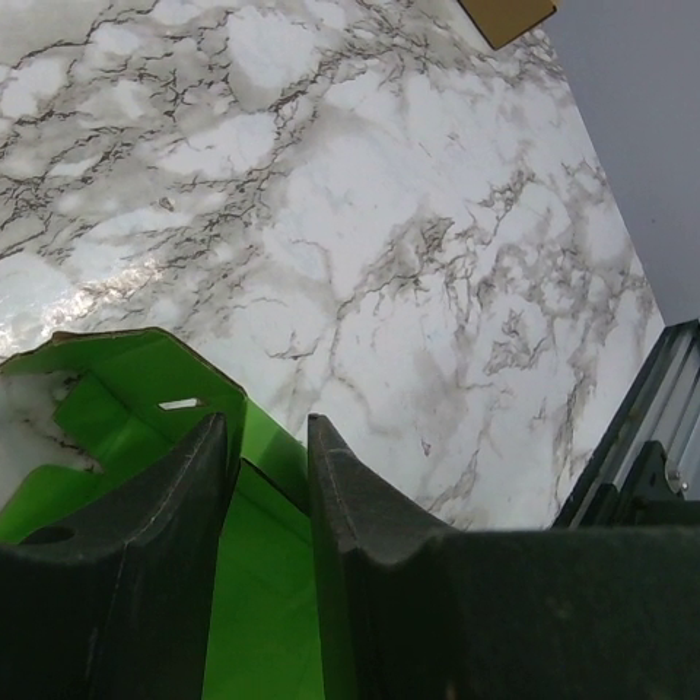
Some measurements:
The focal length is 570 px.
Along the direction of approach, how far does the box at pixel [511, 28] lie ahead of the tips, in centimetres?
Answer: approx. 39.7 centimetres
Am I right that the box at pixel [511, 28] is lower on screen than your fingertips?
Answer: no
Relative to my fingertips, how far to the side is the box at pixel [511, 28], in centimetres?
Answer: 17.9 centimetres to the right
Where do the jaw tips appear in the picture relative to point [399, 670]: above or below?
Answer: above
